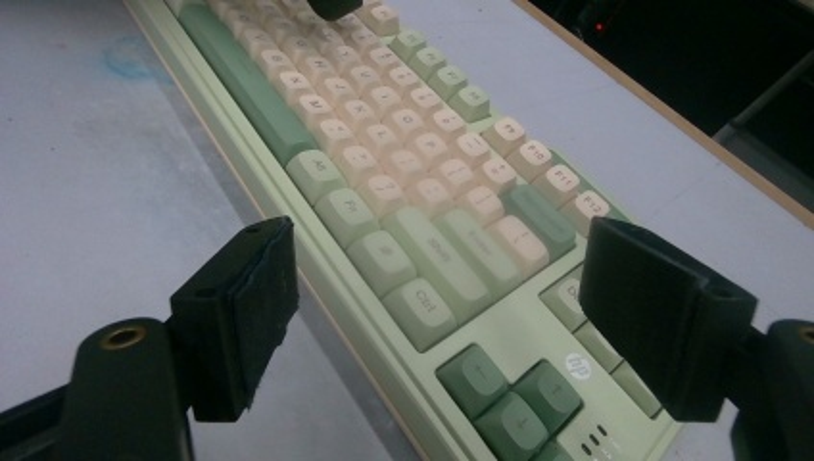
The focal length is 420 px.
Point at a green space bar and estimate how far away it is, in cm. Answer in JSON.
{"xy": [287, 137], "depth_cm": 17.4}
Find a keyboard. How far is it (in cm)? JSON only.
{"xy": [442, 208], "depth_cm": 17.6}
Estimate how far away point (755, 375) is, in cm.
6.3
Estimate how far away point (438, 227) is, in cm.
17.2
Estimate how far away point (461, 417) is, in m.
0.129
